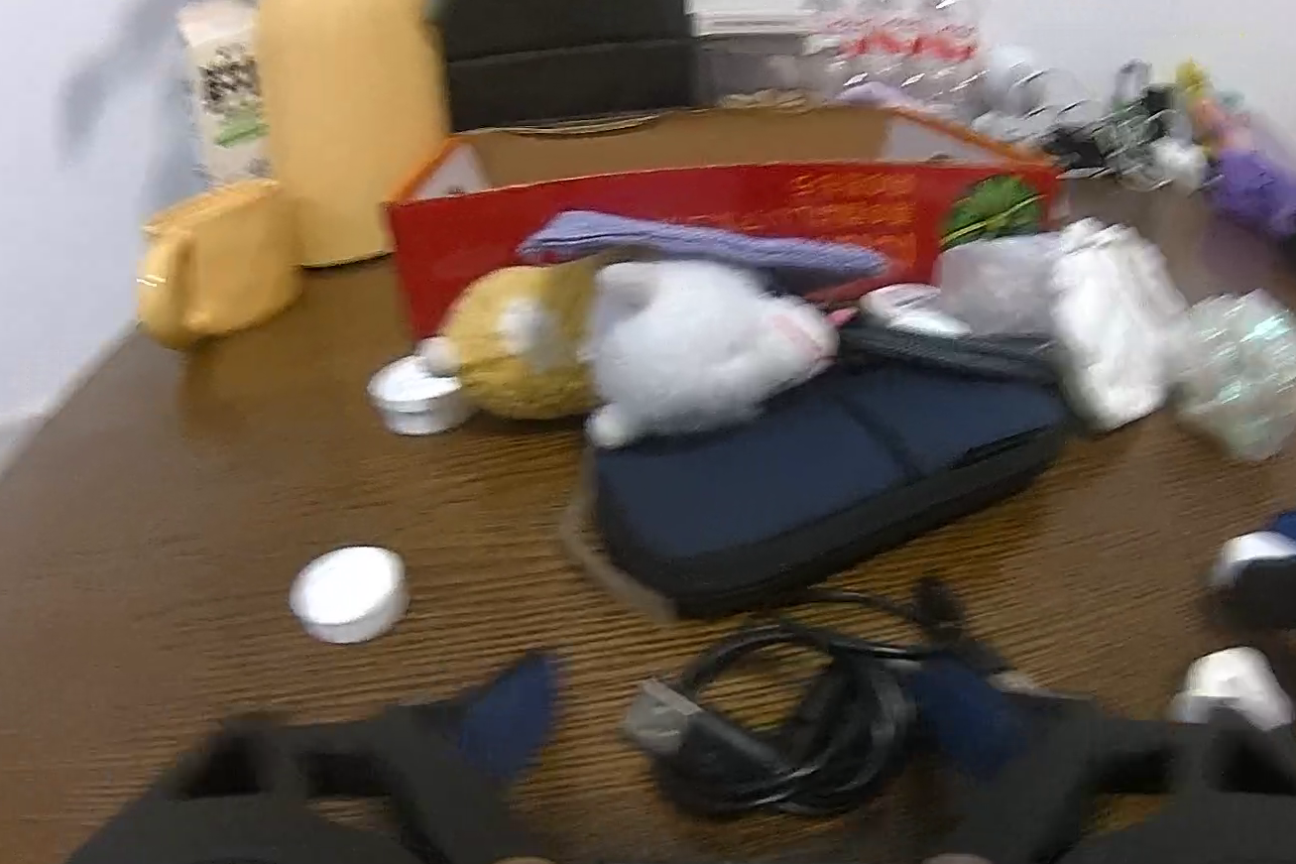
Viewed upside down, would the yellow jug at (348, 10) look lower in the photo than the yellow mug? yes
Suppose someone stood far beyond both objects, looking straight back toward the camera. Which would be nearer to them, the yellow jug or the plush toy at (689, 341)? the yellow jug
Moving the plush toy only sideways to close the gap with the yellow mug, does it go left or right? left
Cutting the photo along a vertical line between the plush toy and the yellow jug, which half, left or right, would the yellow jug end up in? left
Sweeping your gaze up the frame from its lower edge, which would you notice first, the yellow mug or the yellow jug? the yellow mug
